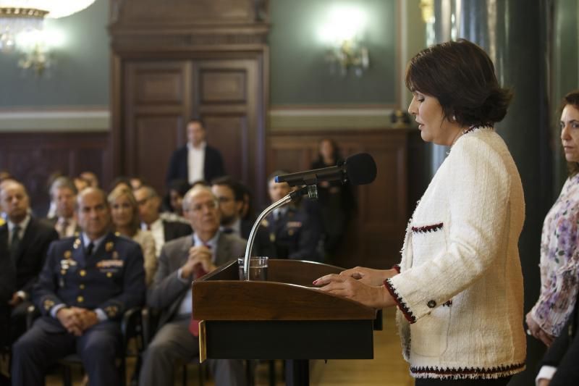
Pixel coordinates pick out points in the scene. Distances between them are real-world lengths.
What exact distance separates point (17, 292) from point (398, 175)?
531 cm

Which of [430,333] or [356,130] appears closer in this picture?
[430,333]

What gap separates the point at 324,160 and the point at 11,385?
5081 millimetres

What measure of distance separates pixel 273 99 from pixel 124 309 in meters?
5.73

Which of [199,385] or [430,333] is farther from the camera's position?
[199,385]

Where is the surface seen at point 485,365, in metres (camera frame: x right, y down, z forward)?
(0.41, 0.36, 1.68)

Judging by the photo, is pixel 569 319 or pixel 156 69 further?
pixel 156 69

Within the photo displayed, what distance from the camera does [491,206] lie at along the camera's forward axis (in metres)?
1.64

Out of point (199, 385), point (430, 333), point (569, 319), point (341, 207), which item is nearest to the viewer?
point (430, 333)

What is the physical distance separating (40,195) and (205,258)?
248 inches

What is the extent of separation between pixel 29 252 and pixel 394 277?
3.69m

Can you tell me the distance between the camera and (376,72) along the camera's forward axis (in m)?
9.34

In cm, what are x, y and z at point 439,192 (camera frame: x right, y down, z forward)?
(32, 0, 170)

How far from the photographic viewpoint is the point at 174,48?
9398 mm

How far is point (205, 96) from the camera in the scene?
952cm

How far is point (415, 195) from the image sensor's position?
930cm

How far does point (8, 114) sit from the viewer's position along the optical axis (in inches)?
382

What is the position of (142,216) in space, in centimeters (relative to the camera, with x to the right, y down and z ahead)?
(-104, 16, 571)

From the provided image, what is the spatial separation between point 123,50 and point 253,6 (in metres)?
1.62

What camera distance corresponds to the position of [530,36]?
3119 mm

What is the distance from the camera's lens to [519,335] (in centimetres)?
175

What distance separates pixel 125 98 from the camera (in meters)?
9.61

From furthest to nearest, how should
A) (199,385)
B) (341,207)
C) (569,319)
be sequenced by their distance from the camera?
(341,207) > (199,385) > (569,319)
